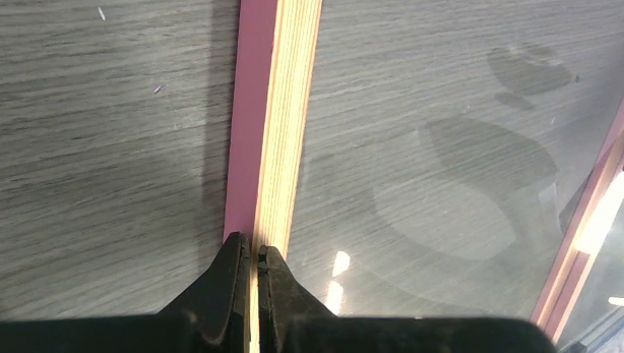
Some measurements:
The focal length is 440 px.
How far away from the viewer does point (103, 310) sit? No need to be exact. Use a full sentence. Point (103, 310) appears at a camera distance of 6 inches.
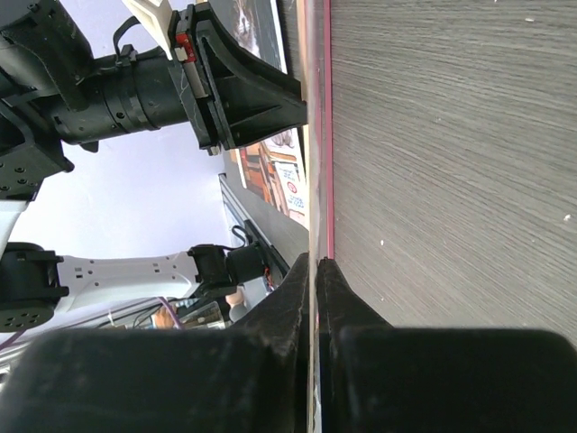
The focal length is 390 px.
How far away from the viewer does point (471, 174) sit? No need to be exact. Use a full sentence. Point (471, 174) appears at a camera distance of 8 inches.
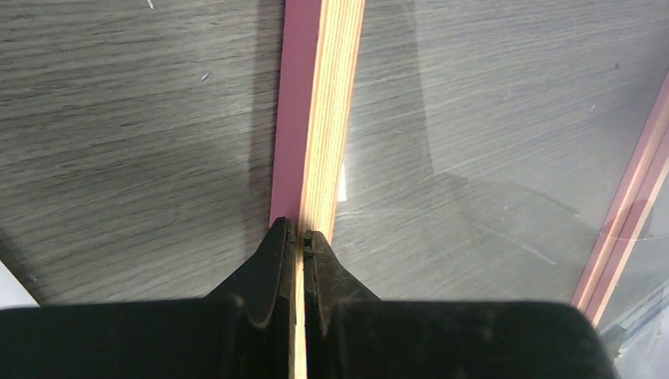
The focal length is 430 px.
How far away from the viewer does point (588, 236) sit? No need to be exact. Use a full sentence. Point (588, 236) appears at a camera distance of 14 inches.
